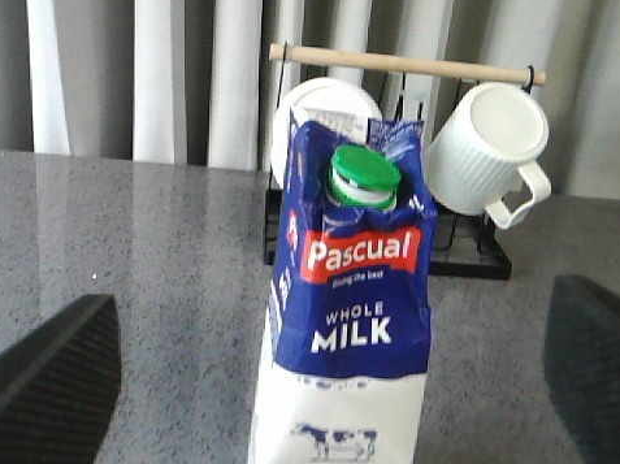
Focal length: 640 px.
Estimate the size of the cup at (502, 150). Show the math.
Physical size ≈ 11.7 cm
Opposite edges: (460, 213), (535, 102)
Size in pixels = √((535 − 460)² + (213 − 102)²) = 134 px
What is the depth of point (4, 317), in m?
0.447
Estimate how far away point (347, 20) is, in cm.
68.9
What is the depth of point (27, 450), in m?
0.073
